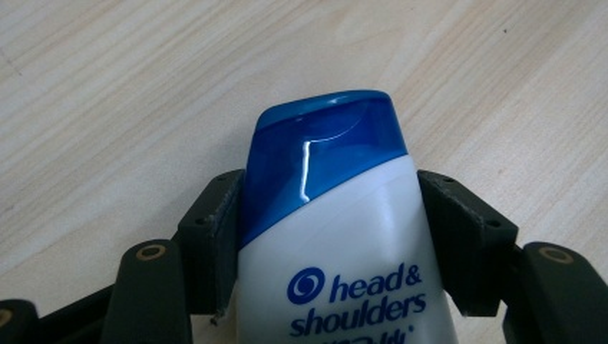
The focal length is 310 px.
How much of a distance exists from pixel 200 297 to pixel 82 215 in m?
0.07

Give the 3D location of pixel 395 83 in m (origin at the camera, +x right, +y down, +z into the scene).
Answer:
(0.035, -0.034, 0.121)

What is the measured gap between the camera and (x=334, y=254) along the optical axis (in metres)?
0.07

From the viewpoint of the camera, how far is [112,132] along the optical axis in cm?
11.2

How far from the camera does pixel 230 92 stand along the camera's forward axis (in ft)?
0.38

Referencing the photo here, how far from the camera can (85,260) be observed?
0.343ft

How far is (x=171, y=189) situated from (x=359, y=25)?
96mm

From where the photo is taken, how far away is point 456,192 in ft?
0.26

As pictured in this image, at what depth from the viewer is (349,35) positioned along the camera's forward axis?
123 mm

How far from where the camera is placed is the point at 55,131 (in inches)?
4.37

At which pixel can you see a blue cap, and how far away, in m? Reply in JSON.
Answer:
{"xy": [326, 154], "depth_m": 0.075}

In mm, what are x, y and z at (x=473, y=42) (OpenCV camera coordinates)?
(69, -53, 126)

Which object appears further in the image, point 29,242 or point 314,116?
point 29,242

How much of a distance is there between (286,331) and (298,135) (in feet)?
0.15

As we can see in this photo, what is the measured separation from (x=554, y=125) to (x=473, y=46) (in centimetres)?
4.4

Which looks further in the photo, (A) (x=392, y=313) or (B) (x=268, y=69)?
(B) (x=268, y=69)

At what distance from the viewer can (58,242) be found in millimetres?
105
